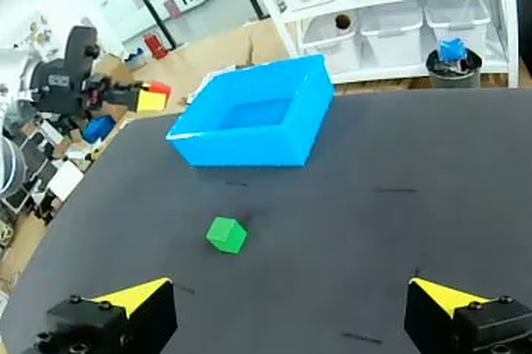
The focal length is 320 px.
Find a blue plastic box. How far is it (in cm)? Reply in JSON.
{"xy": [256, 117], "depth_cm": 53.7}
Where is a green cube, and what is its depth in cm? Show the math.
Location: (225, 234)
Edge pixels: (210, 227), (244, 244)
Apparent size = √((244 - 210)² + (244 - 227)²) = 38 px
Real size ≈ 4.4 cm
Distance = focal length · real size / apparent size = 320 · 4.4 / 38 = 37.1 cm
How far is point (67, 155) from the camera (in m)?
2.882
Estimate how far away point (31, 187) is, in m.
2.852
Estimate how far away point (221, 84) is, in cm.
56.4
